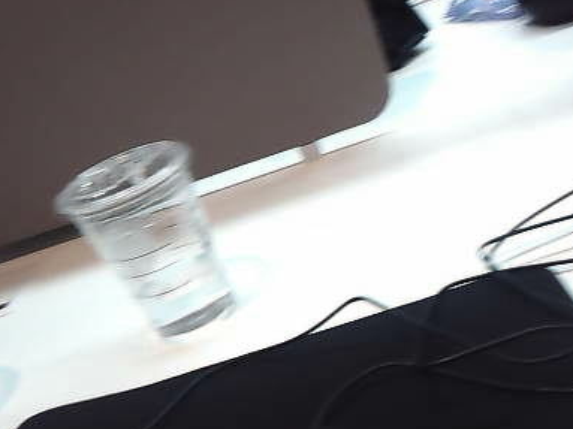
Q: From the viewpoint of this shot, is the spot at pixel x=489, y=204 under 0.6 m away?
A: yes
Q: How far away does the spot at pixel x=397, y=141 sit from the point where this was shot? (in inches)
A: About 26.8 in from the camera.
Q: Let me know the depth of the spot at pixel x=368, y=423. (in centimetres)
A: Looks like 32.8 cm.
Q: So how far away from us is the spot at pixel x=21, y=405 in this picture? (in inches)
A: Around 18.8 in.
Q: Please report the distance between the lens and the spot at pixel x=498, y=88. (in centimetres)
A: Looks like 70.6 cm.
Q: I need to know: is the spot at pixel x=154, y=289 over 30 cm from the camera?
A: yes
